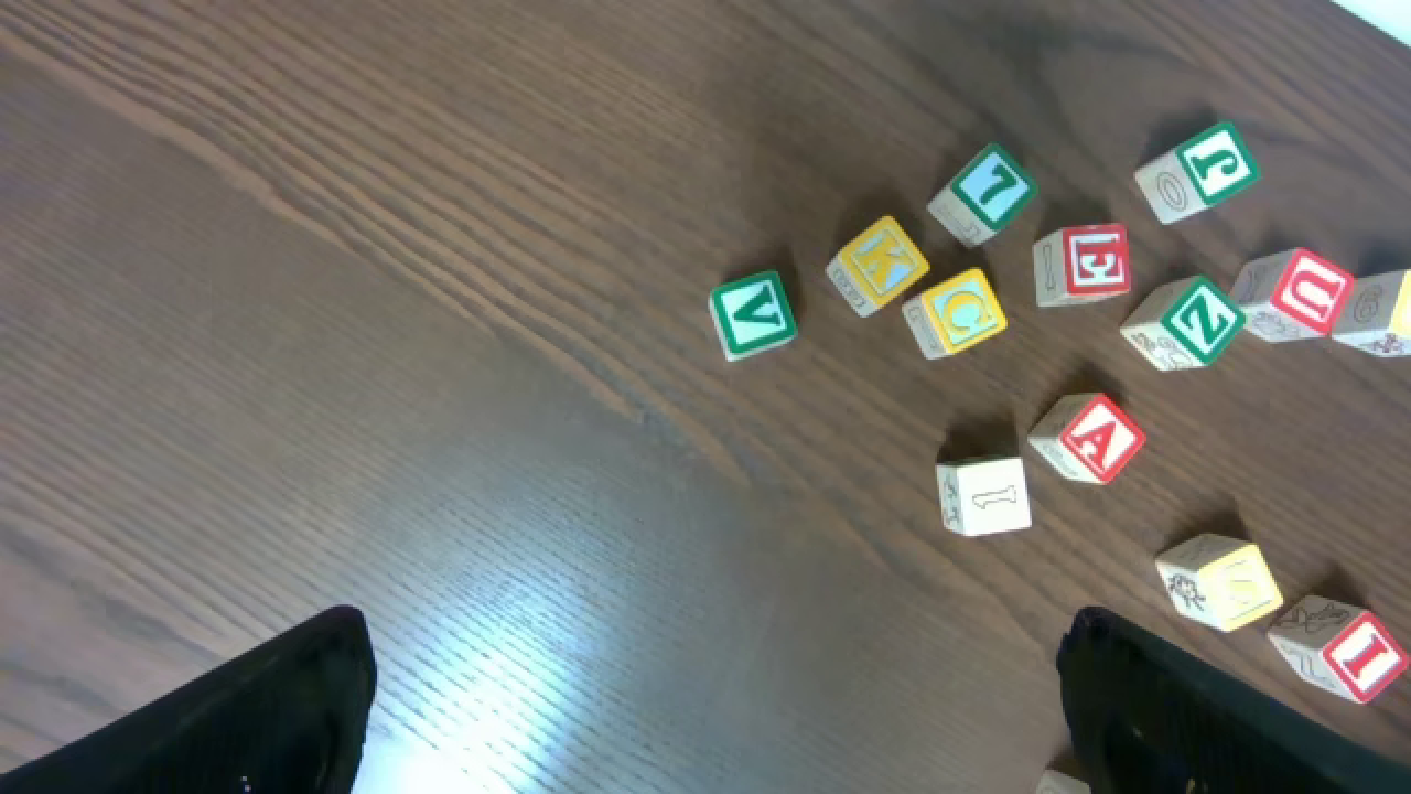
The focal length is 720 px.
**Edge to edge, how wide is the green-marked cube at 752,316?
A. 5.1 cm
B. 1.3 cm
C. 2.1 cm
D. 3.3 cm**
D.

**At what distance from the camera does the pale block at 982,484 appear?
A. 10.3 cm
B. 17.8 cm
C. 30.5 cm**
C.

